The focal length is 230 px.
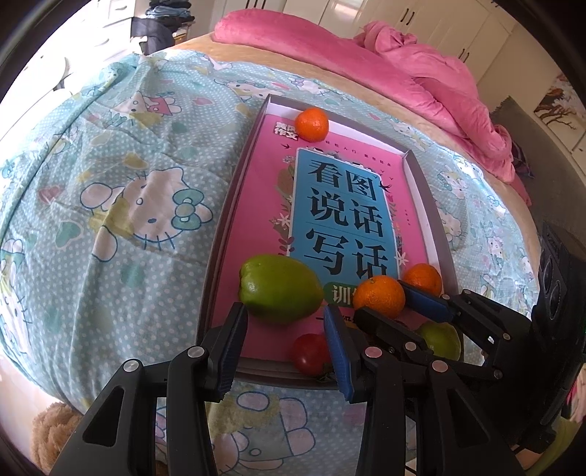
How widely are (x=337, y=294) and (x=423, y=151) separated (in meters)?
0.421

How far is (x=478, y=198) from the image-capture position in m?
0.401

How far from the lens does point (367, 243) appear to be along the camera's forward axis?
0.206 meters

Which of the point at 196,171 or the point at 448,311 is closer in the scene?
the point at 448,311

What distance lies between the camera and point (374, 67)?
1.636 ft

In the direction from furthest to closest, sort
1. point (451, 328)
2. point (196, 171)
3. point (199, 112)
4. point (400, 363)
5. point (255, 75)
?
point (255, 75) > point (199, 112) > point (196, 171) > point (451, 328) > point (400, 363)

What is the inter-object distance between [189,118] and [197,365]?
0.267m

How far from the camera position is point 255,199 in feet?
0.625

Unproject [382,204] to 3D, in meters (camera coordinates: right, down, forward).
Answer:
(0.108, -0.053, 0.240)

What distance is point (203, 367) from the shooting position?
0.071 metres

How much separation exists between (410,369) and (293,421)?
10.2 centimetres

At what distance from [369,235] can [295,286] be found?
117 millimetres

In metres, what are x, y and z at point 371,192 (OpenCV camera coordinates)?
(0.097, -0.068, 0.246)

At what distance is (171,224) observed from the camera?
0.158 m

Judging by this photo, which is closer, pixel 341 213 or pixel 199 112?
pixel 341 213

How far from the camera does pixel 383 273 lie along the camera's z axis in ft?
0.647

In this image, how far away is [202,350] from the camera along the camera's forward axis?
3.01 inches

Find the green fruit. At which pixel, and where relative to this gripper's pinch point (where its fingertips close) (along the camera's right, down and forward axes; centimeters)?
(279, 287), offset (-0.5, -1.4, -0.6)
